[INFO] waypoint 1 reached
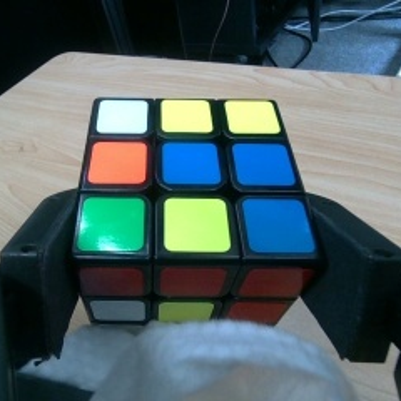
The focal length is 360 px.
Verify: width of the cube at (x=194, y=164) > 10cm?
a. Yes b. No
b. No

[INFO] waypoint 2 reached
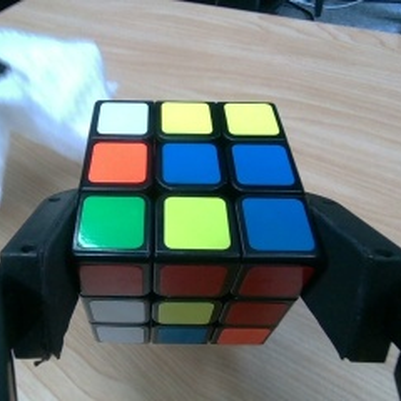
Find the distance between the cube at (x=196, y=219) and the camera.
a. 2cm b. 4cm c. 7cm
c. 7cm

